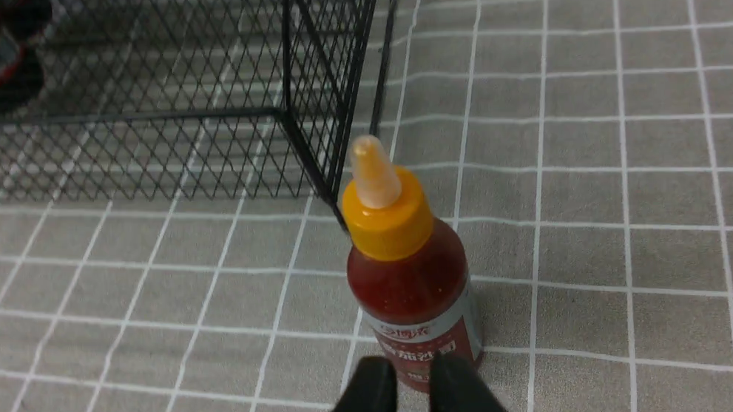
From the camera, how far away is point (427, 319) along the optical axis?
0.278m

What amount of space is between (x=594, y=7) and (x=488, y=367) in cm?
28.0

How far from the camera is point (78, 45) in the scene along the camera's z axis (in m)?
0.585

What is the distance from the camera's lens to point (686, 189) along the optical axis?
15.20 inches

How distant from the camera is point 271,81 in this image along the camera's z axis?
1.674 feet

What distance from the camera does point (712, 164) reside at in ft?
1.284

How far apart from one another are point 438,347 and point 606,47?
26.9 centimetres

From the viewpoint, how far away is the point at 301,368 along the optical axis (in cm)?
37.3

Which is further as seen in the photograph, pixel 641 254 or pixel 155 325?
pixel 155 325

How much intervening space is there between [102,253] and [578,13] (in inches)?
14.58

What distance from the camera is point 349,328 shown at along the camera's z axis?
38.2 centimetres

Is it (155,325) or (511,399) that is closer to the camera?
(511,399)

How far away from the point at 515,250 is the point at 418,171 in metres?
0.086

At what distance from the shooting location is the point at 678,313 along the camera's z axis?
34.6 cm

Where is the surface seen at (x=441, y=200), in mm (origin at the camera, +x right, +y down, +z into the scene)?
(47, -3, 416)

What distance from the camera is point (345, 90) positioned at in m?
0.468

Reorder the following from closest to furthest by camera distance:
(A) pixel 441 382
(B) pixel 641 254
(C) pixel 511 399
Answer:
(A) pixel 441 382 → (C) pixel 511 399 → (B) pixel 641 254

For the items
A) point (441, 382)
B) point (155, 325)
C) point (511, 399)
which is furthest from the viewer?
point (155, 325)

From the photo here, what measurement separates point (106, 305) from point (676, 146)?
366 millimetres

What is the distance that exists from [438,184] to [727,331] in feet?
0.596

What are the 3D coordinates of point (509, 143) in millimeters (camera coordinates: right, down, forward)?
(93, -40, 432)

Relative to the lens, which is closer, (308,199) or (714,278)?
(714,278)

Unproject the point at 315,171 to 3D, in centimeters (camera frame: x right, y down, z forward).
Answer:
(-2.7, -1.8, 35.7)
